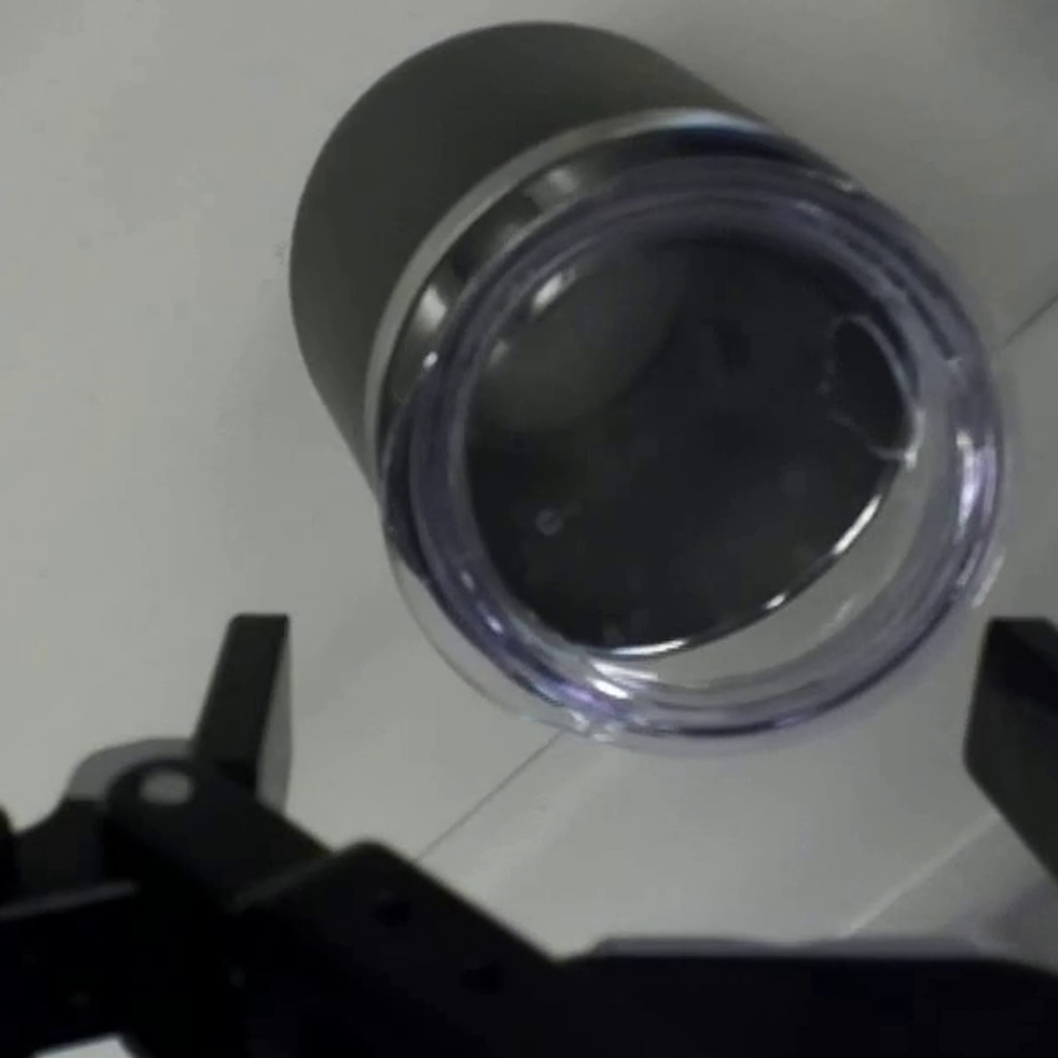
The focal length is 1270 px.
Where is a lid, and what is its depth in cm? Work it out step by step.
Position in the image: (693, 454)
Edge pixels: (434, 635), (951, 290)
Size in the image = sqrt((951 - 434)^2 + (635 - 290)^2) = 622 px
Physical size ≈ 8.4 cm
Distance = focal length * physical size / size in the image = 1270 * 8.4 / 622 = 17.2 cm
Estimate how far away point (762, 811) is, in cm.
36.3
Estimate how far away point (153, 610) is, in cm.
30.5
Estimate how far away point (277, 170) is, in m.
0.262
